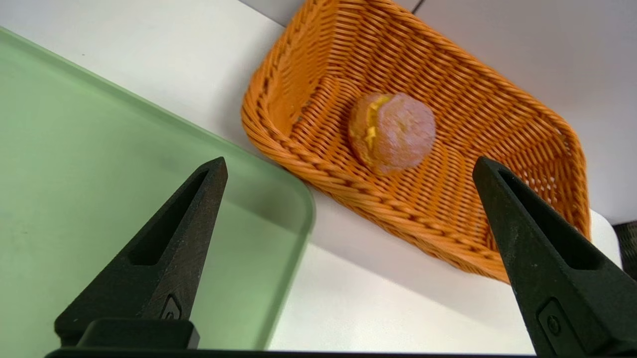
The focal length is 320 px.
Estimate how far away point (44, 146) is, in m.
0.220
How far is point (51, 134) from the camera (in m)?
0.224
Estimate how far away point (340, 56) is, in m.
0.319
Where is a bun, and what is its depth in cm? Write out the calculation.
Pixel: (392, 132)
Opposite edges: (348, 134), (436, 134)
Size in pixels = 436 − 348 = 88 px
Actual size ≈ 7.3 cm
Depth = focal length × actual size / size in pixels = 320 × 7.3 / 88 = 26.5 cm
